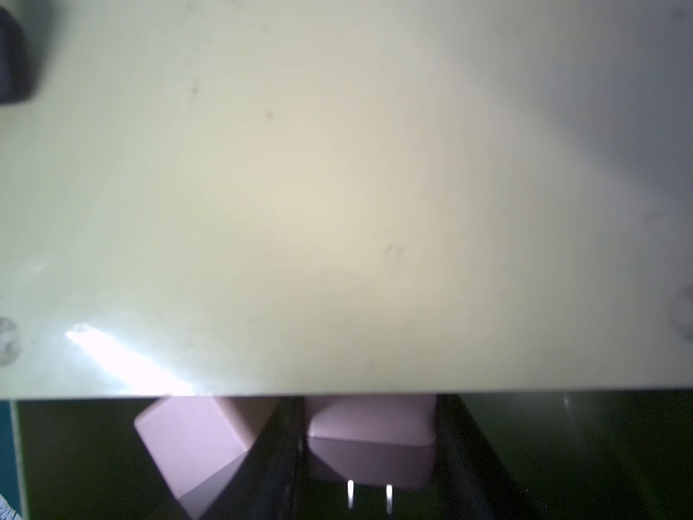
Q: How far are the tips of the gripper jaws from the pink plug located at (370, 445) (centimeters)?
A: 0.9 cm
